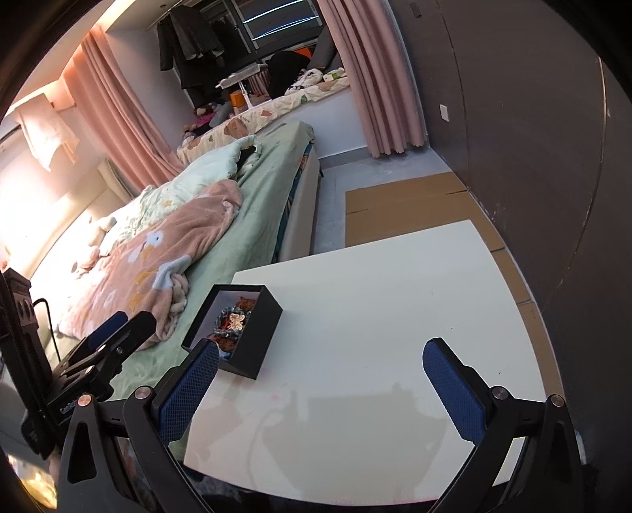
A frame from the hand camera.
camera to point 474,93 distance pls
0.596 m
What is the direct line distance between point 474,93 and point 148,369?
1.304 m
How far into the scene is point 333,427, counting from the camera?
0.222 m
